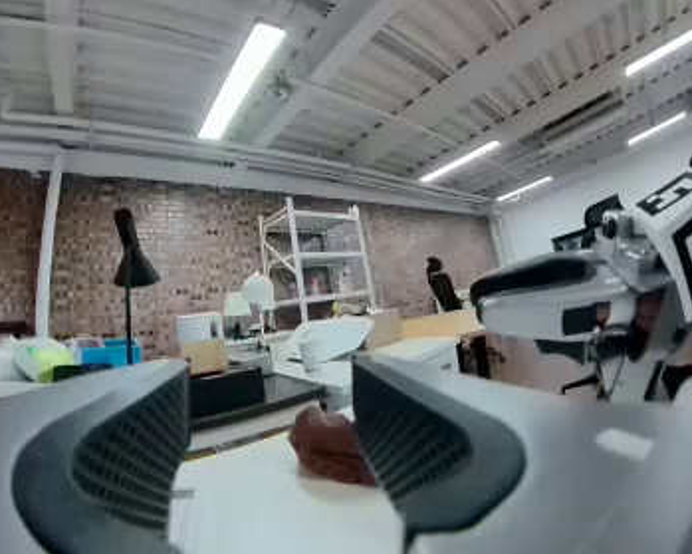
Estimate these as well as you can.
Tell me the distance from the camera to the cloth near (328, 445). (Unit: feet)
1.2 ft
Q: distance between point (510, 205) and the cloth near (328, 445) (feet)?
22.0 ft
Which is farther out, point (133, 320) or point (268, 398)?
point (133, 320)
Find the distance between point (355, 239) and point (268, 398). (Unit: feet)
11.0 ft
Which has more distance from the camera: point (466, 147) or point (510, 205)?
point (510, 205)
